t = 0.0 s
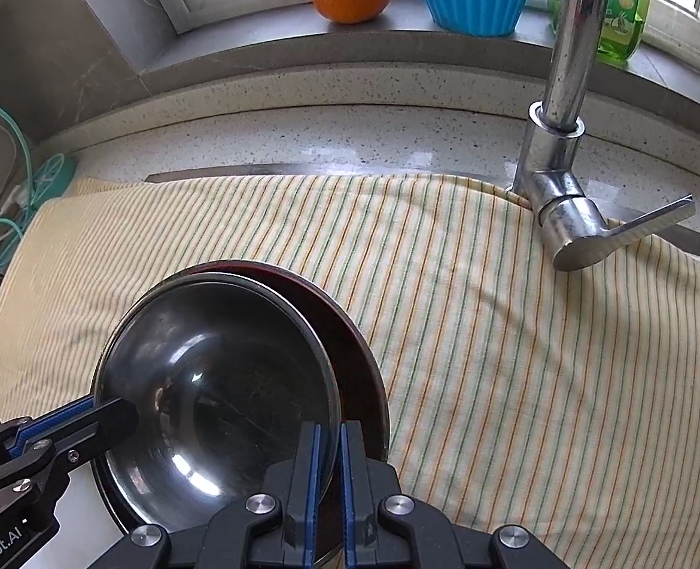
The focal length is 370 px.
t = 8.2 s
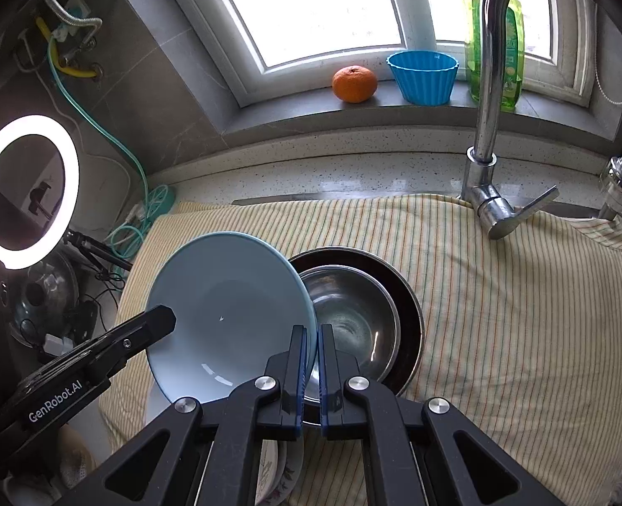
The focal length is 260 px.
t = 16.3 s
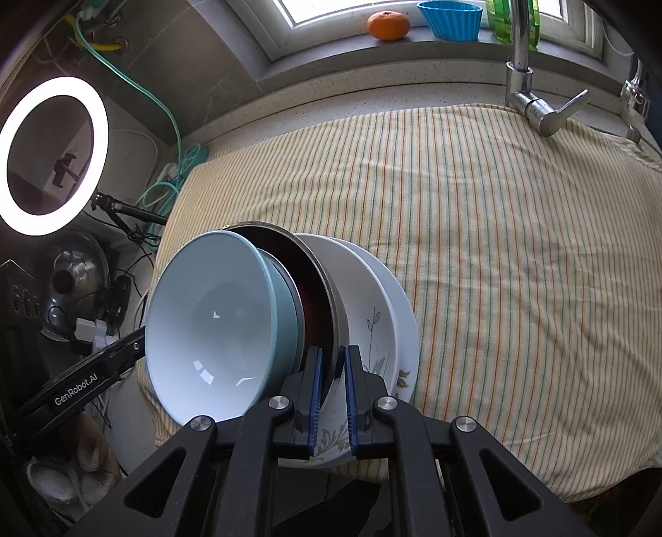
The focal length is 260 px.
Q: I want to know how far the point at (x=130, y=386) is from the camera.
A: roughly 36.9 centimeters
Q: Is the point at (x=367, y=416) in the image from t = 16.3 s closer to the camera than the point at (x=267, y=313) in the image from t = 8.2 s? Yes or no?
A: yes
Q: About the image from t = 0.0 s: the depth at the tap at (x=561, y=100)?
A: roughly 16.1 centimeters
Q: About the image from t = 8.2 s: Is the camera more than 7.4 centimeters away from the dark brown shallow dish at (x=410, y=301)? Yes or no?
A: yes
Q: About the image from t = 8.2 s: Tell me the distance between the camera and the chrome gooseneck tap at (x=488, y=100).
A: roughly 16.0 centimeters
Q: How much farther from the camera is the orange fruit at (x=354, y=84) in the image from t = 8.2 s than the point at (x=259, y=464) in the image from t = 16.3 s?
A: 28.0 centimeters
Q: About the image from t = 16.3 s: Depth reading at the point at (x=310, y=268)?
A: roughly 13.5 centimeters
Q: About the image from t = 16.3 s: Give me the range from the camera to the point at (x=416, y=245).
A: roughly 21.4 centimeters
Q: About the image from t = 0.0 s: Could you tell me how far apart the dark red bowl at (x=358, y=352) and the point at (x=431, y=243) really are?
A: roughly 12.3 centimeters
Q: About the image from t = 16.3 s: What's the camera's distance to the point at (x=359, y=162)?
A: roughly 26.3 centimeters
